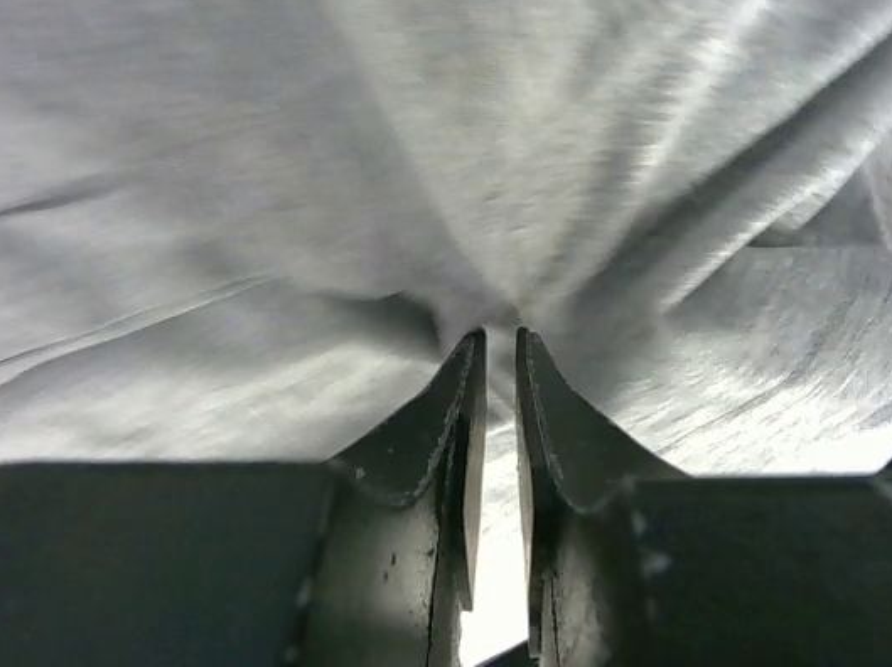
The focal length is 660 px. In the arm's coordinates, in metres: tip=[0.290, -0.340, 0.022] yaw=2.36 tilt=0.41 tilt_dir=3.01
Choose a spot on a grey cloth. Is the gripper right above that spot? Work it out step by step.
Grey cloth: pixel (306, 118)
Going straight down, the gripper lands at: (486, 324)
Error right in the image ≈ -0.031 m
Error up in the image ≈ 0.058 m
Image right, in the arm's axes = (cos(yaw), sin(yaw)) = (cos(2.36), sin(2.36)) = (-0.710, 0.704)
Image up, in the arm's axes = (-sin(yaw), cos(yaw)) = (-0.704, -0.710)
Move = error right × image right + error up × image up = -0.031 × (-0.710, 0.704) + 0.058 × (-0.704, -0.710) = (-0.019, -0.063) m
Goal = tip + move = (0.290, -0.340) + (-0.019, -0.063) = (0.271, -0.403) m
Length of the move = √((-0.019)² + (-0.063)²) = 0.066 m
Lined up (within 0.02 m)? 0.066 ≥ 0.02, so no
